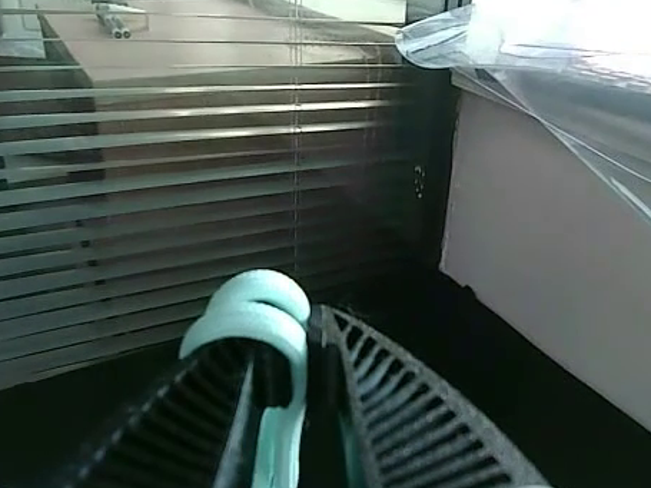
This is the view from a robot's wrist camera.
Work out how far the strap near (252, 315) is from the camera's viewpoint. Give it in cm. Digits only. 12.6
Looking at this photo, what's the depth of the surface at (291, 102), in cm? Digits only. 66.1
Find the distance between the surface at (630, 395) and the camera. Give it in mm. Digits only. 598
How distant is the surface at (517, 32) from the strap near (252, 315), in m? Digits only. 0.512
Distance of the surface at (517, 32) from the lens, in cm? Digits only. 56.0
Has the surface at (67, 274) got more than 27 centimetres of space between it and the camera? yes
